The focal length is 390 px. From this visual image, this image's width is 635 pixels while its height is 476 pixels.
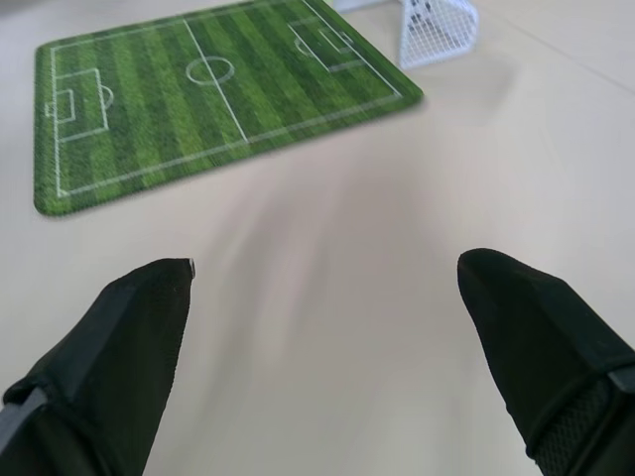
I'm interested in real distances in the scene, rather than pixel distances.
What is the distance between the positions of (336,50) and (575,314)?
0.857ft

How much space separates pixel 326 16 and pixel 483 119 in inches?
6.46

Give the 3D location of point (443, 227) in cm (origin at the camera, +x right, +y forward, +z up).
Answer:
(6.0, 17.8, 0.4)

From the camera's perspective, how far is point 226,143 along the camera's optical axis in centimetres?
22.2

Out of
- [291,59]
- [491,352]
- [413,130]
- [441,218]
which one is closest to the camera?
[491,352]

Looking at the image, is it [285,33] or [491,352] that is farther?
[285,33]

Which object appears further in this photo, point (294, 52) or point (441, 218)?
point (294, 52)

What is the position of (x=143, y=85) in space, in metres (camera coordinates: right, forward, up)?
(-0.114, 0.265, 0.103)

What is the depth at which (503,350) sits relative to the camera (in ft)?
0.26

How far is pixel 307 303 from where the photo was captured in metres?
0.16

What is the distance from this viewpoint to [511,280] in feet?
0.26

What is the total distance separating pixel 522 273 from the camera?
78mm

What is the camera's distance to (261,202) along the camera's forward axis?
19.4cm

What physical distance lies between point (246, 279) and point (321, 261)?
3.3cm

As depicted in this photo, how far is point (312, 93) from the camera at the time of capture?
9.77 inches

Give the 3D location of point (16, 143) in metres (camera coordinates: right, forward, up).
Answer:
(-0.178, 0.234, 0.056)

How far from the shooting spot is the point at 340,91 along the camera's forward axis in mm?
248

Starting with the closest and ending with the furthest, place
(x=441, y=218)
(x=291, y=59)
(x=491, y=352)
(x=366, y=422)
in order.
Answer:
(x=491, y=352) → (x=366, y=422) → (x=441, y=218) → (x=291, y=59)

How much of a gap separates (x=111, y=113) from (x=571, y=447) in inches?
10.78

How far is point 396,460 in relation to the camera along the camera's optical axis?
0.12 m

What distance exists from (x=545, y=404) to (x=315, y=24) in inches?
12.28
